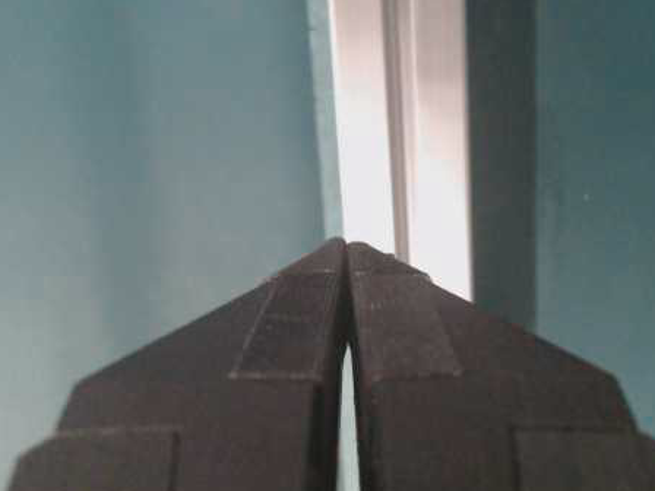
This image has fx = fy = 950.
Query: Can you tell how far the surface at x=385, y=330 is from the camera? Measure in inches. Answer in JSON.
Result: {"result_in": 4.2}
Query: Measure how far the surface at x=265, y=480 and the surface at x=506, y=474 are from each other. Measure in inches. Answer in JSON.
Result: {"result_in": 0.8}
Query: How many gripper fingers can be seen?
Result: Two
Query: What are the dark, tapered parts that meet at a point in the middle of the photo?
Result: The gripper's fingers
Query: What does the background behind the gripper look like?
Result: It is a plain, blurry blue-green surface with a pale vertical strip running down it.
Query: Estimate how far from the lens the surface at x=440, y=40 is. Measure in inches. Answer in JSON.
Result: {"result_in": 7.9}
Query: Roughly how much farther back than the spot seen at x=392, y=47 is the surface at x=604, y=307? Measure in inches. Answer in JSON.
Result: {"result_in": 2.6}
